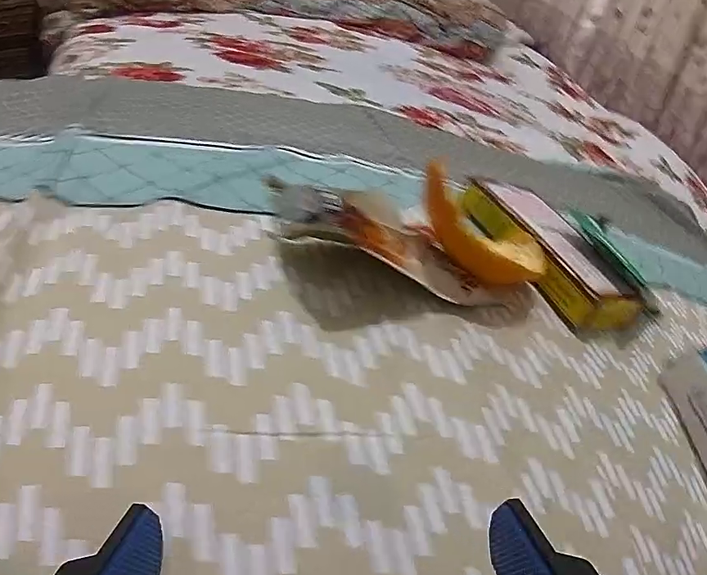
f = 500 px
Next, the distance between the surface at [316, 178] and the surface at [600, 410]. A rough figure will do. Answer: Roughly 197 mm.
Next, the distance between the surface at [497, 39] and the surface at [128, 375]. A rough figure will do. Answer: Roughly 1586 mm.
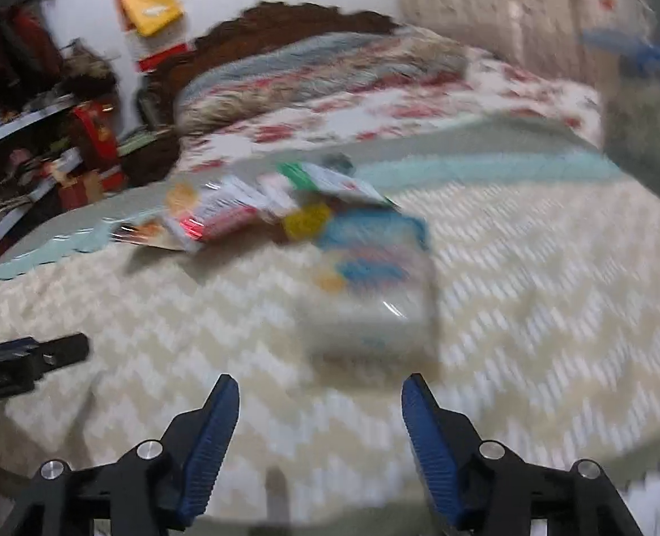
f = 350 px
Next, the distance between the surface at [187, 15] and the surface at [473, 124]. A rough figure will do. Answer: Roughly 2155 mm.
Next, the distance between the surface at [207, 439] and the surface at [505, 232]. A rough figure will do. Answer: Roughly 242 mm.
